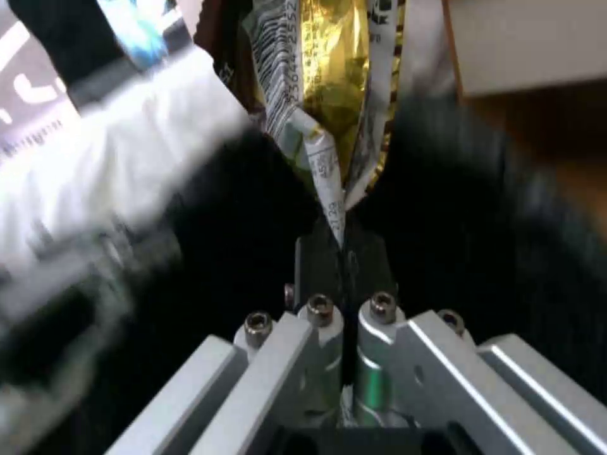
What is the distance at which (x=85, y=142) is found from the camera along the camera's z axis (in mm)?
441

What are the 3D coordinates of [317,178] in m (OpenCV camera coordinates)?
(0.005, -0.013, 0.112)

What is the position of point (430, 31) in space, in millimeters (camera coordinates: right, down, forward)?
(241, -281, 584)

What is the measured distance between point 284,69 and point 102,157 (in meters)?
0.435

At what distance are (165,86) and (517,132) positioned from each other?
743mm

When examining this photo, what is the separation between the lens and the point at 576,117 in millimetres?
750

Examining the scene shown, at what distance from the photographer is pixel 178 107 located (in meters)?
0.476

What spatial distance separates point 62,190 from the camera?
41.8 centimetres

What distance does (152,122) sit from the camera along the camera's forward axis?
0.465 metres

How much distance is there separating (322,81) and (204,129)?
16.31 inches

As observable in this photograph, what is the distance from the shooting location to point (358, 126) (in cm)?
11.4

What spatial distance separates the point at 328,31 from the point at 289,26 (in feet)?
0.045

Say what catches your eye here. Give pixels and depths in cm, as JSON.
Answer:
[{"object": "yellowish-silver snack wrapper", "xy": [328, 88], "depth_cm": 10.9}]

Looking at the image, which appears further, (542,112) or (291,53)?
(542,112)

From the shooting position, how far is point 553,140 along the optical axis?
2.485ft

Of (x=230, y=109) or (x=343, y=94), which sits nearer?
(x=343, y=94)

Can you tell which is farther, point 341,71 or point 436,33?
point 436,33

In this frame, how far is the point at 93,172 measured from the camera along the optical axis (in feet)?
1.421
